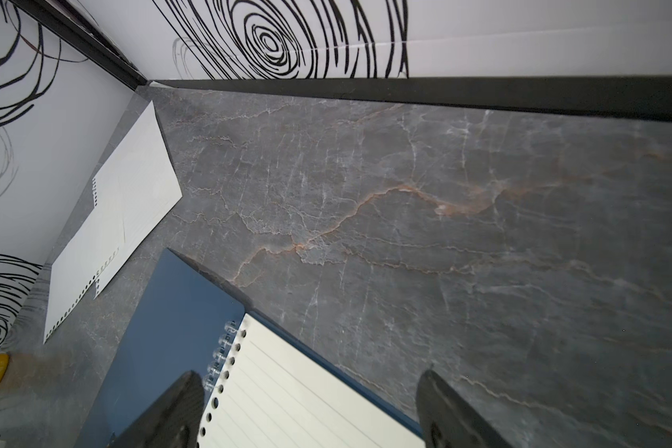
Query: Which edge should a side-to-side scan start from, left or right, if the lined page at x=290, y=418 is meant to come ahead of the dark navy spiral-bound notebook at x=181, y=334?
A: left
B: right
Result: B
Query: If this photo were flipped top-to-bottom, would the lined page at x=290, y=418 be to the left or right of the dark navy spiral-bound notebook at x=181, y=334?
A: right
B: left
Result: A
